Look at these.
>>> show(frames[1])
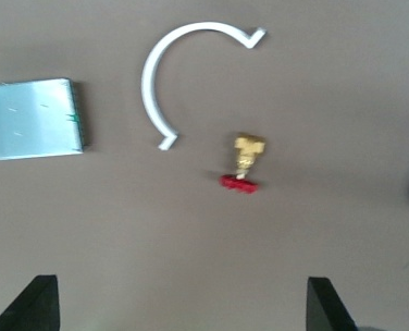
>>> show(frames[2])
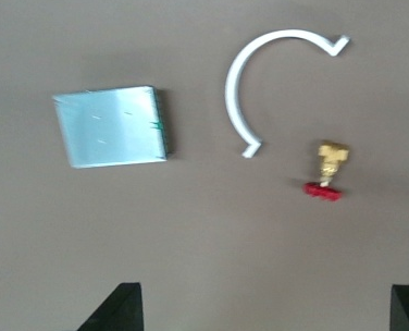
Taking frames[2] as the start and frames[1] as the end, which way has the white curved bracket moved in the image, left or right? Left.
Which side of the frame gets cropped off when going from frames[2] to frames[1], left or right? Left.
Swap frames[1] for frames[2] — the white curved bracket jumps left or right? Right.
